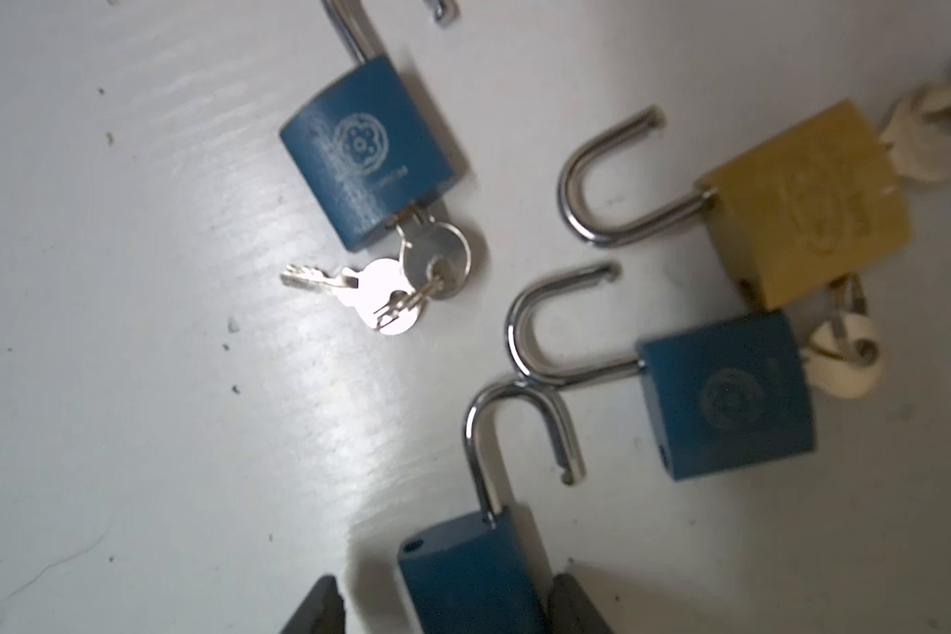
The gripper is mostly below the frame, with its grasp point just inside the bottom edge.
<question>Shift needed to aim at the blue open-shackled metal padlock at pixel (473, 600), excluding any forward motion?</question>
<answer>Right 6 millimetres, up 3 millimetres</answer>
